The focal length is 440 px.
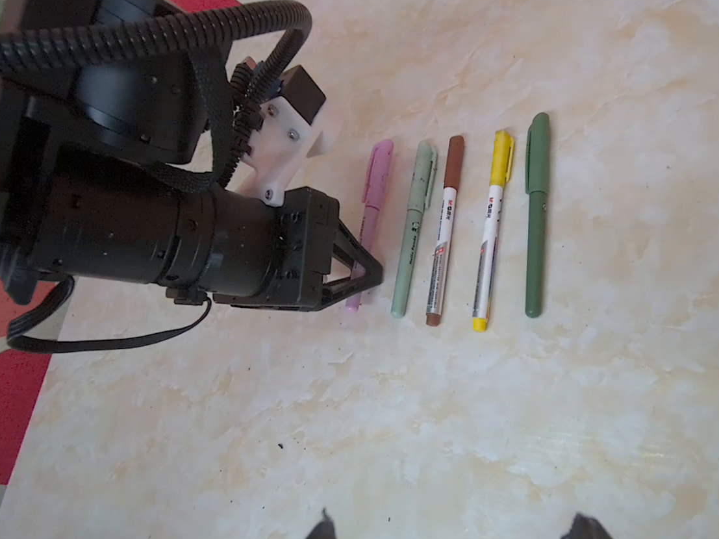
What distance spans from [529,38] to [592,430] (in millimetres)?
283

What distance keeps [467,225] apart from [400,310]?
0.078m

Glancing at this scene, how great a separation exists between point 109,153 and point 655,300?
0.917ft

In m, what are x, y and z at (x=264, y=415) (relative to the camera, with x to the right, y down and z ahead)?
(-0.078, 0.118, 0.396)

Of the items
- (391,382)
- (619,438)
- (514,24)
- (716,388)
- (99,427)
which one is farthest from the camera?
(99,427)

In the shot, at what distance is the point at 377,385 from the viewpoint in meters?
0.328

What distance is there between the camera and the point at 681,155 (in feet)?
0.773

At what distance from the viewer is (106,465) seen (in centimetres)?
52.1

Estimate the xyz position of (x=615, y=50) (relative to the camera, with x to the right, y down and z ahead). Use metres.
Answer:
(0.181, -0.146, 0.285)

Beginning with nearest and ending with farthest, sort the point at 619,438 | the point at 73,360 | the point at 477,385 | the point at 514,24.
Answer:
the point at 619,438, the point at 477,385, the point at 514,24, the point at 73,360

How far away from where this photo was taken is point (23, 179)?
0.215 meters

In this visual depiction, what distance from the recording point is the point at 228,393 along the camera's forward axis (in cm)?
43.4

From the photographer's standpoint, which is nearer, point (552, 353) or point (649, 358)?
point (649, 358)

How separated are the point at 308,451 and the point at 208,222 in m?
0.191

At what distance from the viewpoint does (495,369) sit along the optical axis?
0.893 ft

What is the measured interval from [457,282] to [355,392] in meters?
0.112

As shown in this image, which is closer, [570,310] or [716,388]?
[716,388]

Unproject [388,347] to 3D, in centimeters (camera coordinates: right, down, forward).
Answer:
(2.4, 5.6, 33.3)

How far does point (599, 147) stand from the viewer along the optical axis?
0.271m

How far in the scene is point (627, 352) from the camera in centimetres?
22.3

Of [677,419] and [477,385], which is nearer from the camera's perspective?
[677,419]

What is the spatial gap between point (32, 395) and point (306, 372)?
0.538 metres

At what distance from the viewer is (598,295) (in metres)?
0.243
